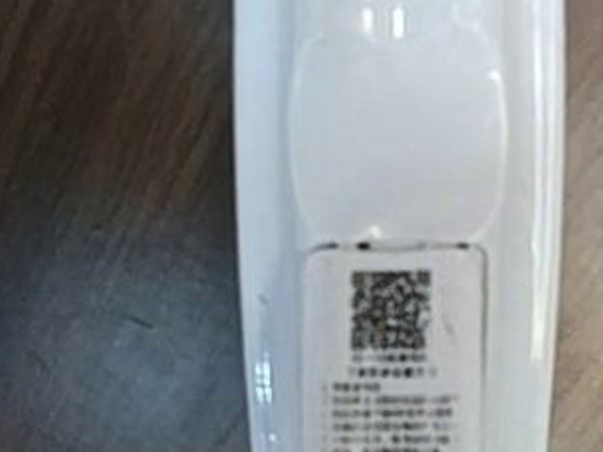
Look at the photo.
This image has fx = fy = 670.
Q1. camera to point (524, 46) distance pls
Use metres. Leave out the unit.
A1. 0.084

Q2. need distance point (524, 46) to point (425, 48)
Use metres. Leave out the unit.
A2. 0.014

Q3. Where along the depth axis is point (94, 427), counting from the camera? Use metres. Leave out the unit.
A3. 0.129

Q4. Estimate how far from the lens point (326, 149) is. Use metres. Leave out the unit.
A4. 0.089

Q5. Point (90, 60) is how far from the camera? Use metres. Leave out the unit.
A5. 0.113

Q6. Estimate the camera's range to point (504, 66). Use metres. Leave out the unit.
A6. 0.084

